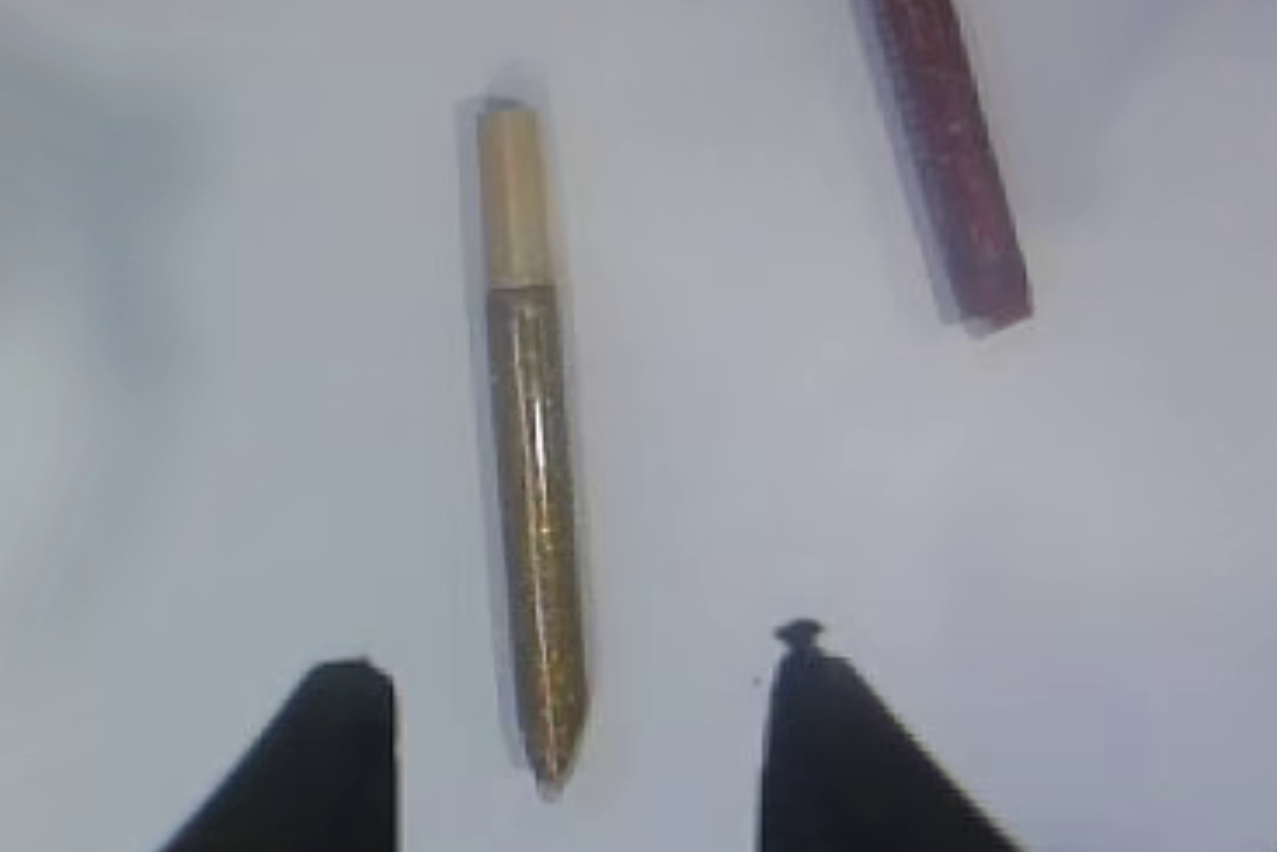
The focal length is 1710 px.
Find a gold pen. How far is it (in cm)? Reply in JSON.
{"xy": [513, 154], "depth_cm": 30.8}
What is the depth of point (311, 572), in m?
0.326
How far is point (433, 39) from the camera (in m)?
0.315
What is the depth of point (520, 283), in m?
0.310
